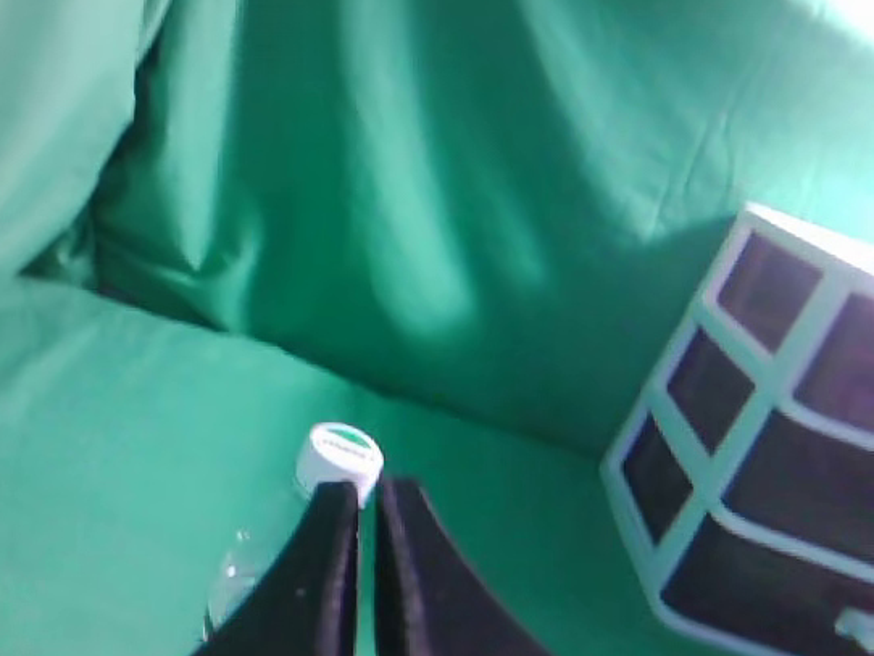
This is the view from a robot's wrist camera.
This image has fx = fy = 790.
<question>How should I move, left or right, to get my gripper in line with the white cap at <337, 456>?</question>
<answer>Left.</answer>
<question>After a 38 cm push forward along its pointing axis, is the end effector still shy of the white cap at <337, 456>? Answer yes or no.</question>
<answer>No.</answer>
